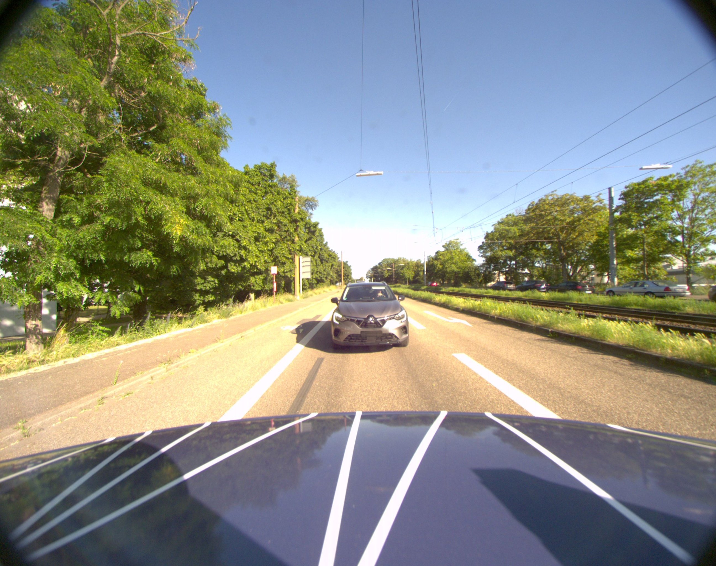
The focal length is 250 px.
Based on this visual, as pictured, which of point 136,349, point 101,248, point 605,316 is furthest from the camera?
point 605,316

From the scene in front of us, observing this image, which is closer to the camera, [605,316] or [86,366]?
[86,366]

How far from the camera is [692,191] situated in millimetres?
24592

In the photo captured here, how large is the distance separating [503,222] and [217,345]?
4900cm

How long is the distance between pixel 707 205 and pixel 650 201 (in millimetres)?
3708

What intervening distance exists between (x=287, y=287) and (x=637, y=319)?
3021 cm

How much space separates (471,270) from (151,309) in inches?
2551

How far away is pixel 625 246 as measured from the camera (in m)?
28.0

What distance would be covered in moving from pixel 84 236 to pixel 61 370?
294cm

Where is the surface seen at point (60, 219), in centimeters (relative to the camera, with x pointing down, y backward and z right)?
(-162, -612, -728)

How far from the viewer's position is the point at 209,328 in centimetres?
1008

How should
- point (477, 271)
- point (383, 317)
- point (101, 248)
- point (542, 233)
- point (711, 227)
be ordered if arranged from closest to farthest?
point (383, 317) < point (101, 248) < point (711, 227) < point (542, 233) < point (477, 271)

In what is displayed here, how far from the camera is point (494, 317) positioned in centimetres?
961

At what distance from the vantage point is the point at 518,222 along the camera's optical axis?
42961 mm

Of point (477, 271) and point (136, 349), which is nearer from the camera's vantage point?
point (136, 349)

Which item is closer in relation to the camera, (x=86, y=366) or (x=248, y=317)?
(x=86, y=366)

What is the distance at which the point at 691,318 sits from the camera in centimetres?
963

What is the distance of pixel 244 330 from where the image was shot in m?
9.44

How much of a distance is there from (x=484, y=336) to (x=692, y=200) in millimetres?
34433

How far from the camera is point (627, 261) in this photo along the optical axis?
29.6m

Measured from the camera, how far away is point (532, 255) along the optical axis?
1674 inches

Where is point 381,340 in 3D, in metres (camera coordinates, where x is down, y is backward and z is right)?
(1.09, -4.97, 0.44)

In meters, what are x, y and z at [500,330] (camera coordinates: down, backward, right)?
(1.46, -8.25, 4.63)
